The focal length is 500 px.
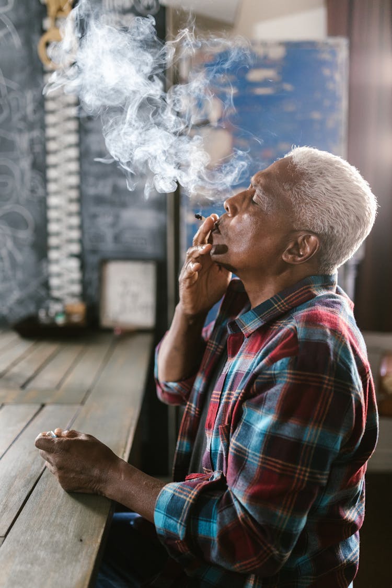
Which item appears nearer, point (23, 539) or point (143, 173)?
point (23, 539)

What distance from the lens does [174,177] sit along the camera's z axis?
2355 millimetres

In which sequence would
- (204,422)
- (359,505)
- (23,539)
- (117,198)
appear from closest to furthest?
(23,539) < (359,505) < (204,422) < (117,198)

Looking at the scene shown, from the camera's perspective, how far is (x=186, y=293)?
1.66 m

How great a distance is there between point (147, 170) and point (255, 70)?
0.84 meters

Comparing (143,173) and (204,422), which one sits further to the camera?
(143,173)

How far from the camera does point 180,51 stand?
2.91 m

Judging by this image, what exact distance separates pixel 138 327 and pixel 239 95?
58.2 inches

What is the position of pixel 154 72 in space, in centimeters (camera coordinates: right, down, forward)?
(-22, -118, 267)

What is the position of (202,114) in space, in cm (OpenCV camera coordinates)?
(4, -101, 282)

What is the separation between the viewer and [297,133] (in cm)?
287

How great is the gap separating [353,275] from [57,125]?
2.23 meters

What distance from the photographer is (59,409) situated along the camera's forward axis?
1795 millimetres

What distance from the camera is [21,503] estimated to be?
117 centimetres

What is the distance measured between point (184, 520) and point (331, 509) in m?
0.33

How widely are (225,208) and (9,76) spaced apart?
7.08ft

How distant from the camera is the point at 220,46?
115 inches

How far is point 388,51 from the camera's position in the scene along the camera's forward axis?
3.43 m

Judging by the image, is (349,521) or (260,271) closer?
(349,521)

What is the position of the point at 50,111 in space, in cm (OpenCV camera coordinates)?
(-86, -108, 297)

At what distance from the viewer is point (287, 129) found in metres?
2.88

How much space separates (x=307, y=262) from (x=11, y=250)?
2288 mm

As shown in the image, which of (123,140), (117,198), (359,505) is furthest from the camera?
(117,198)
